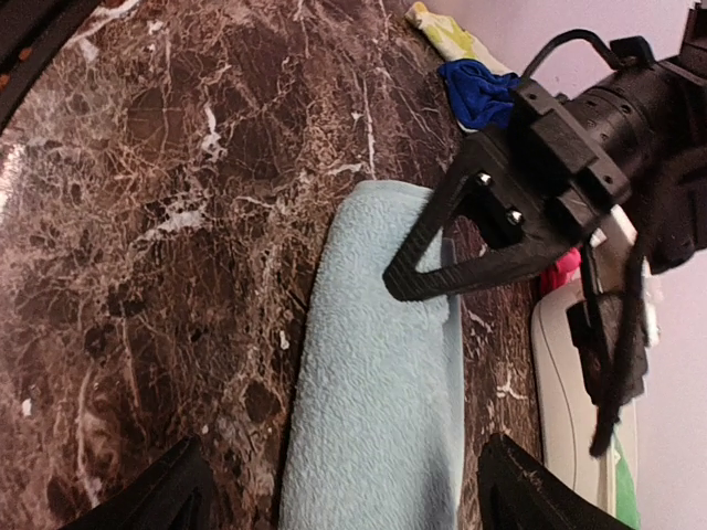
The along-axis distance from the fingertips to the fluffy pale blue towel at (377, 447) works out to 2.5cm.
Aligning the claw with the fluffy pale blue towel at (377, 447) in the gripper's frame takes 1.2cm to the right and 2.8cm down.
